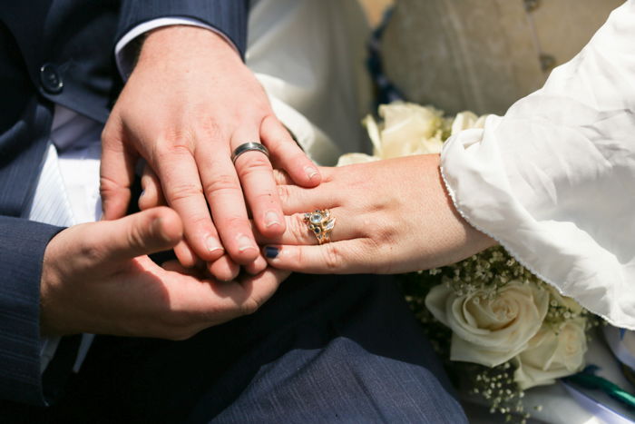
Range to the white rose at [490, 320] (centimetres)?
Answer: 64.7 cm
